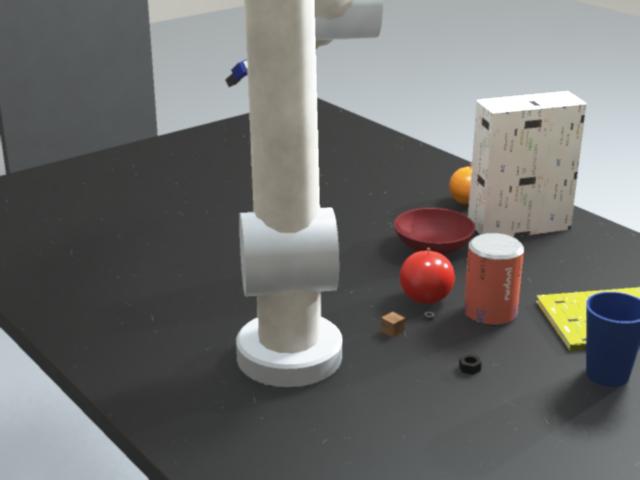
Input: Please tell me whether the bowl @ (434,230) or the cup @ (612,337) is farther from the camera. Answer in a sentence.
Output: It would be the bowl.
Input: So how far is the can @ (493,279) from the box @ (525,163), in meters? Tell me briefly.
Output: About 0.30 m.
Input: How much larger is the depth of the spot at pixel (540,199) than that of the spot at pixel (285,371), in meters? Tell me briefly.
Output: Close to 0.38 m.
